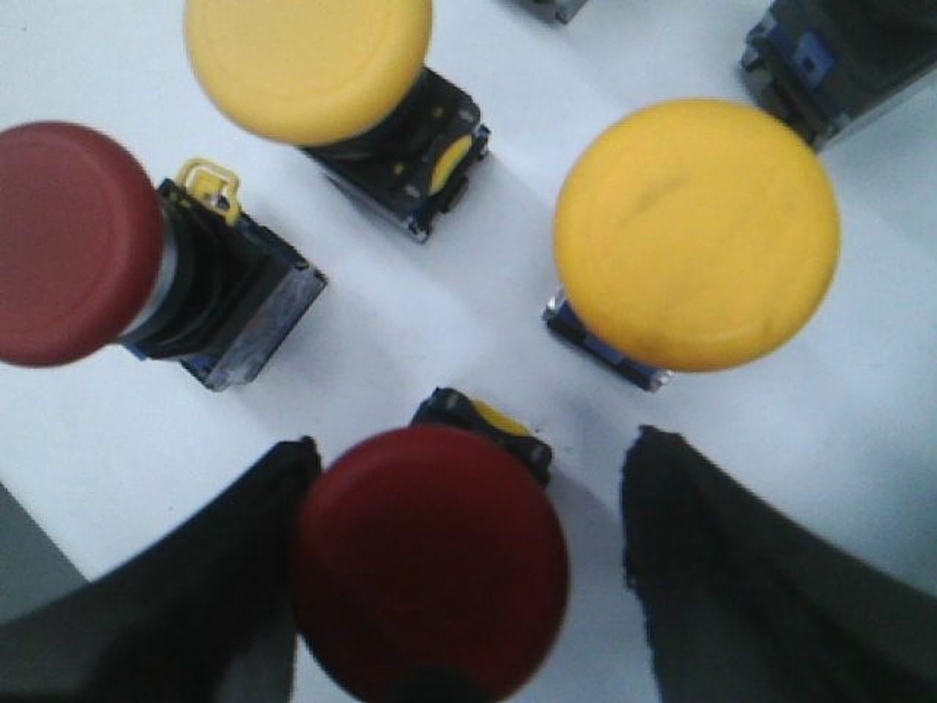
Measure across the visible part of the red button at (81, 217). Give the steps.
Actual size ≈ 3.5 cm
Endpoints: (81, 128), (81, 356)
Apparent size = 356 − 128 = 228 px
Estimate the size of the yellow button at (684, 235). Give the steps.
Actual size ≈ 3.7 cm
Endpoints: (555, 235), (838, 235)
Apparent size = 838 − 555 = 283 px
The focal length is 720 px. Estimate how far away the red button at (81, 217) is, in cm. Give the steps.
Depth = focal length × actual size ÷ apparent size = 720 × 3.5 ÷ 228 = 11.1 cm
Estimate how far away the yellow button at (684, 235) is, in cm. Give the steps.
Depth = focal length × actual size ÷ apparent size = 720 × 3.7 ÷ 283 = 9.4 cm
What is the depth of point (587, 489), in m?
0.168
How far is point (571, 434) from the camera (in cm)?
16.9
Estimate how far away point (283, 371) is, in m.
0.180
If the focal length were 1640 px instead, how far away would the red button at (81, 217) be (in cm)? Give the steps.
Depth = focal length × actual size ÷ apparent size = 1640 × 3.5 ÷ 228 = 25.2 cm
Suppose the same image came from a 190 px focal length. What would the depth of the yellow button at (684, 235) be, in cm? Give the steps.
Depth = focal length × actual size ÷ apparent size = 190 × 3.7 ÷ 283 = 2.5 cm
